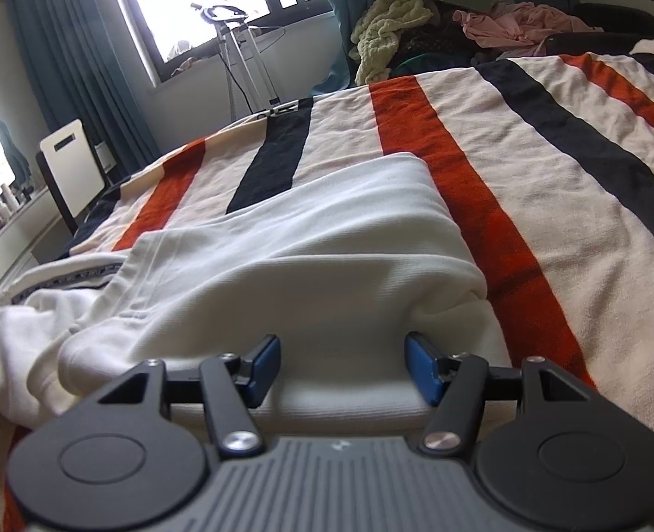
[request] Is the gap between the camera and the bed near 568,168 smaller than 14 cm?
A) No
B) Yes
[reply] A)
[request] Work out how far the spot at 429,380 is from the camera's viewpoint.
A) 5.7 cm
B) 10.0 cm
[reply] B)
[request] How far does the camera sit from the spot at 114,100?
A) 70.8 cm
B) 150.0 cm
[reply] B)
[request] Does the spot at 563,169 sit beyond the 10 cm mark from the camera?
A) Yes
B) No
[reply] A)
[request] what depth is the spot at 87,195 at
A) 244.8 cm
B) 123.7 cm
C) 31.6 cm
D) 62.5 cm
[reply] B)
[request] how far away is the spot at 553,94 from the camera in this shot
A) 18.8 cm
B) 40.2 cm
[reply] B)
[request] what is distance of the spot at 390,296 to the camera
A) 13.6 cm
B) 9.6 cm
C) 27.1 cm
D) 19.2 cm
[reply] A)
